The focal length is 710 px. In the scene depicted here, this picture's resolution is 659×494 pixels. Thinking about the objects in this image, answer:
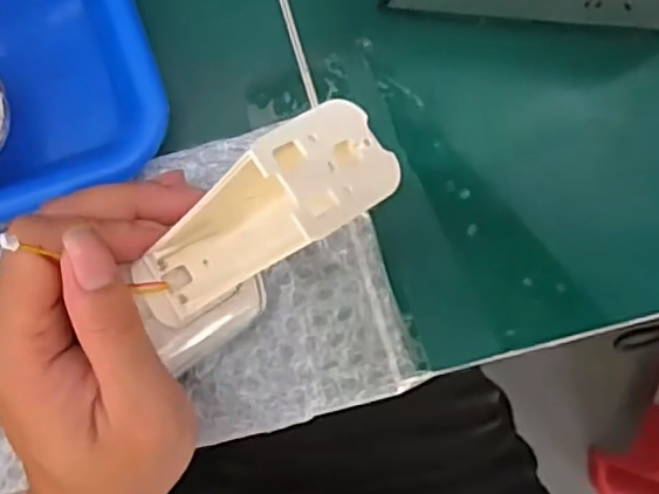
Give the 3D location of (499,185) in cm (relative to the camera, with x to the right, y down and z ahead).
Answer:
(6.7, -2.7, 32.2)

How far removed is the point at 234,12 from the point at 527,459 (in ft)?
1.27

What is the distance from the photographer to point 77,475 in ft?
0.72

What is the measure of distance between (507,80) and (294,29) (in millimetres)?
93

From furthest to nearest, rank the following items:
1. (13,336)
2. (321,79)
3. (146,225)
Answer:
(321,79) → (146,225) → (13,336)

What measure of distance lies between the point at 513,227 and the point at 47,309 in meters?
0.20

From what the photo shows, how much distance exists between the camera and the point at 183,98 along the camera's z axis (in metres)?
0.30

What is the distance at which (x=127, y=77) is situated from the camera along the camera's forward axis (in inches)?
10.98

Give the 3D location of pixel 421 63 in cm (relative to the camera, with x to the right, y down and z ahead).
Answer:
(3.7, -7.9, 31.6)

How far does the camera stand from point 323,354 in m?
0.31

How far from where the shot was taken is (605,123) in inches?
13.23

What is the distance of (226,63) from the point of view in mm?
305

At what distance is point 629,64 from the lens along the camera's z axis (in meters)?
0.34

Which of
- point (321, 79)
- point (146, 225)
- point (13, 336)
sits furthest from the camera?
point (321, 79)

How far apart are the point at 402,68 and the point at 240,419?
0.16 metres

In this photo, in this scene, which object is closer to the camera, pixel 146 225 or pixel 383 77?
pixel 146 225

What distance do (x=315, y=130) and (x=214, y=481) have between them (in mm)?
384

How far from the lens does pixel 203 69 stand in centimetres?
30.3

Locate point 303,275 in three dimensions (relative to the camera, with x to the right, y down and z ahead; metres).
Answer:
(-0.013, 0.012, 0.308)

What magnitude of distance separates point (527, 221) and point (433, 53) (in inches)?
3.20

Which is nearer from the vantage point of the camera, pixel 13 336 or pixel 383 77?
pixel 13 336

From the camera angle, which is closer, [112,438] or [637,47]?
[112,438]

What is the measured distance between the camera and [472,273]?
31.6cm
